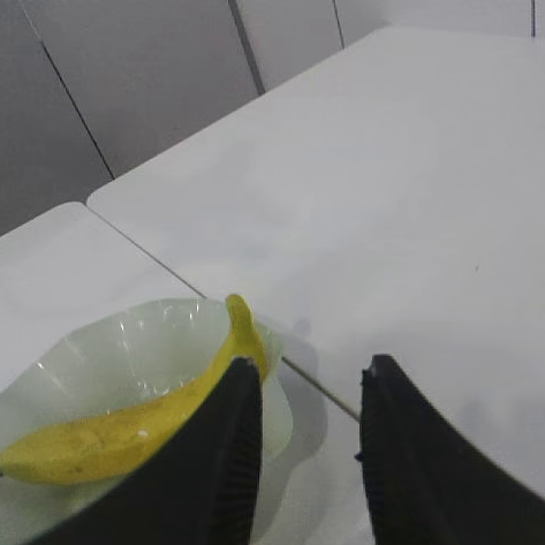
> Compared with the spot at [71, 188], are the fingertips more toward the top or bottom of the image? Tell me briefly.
The fingertips are closer to the bottom edge than the spot at [71, 188].
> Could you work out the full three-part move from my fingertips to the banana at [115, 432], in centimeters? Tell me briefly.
The move is 12.6cm to the left, 19.6cm down and 20.5cm forward.
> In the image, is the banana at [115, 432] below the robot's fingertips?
Yes.
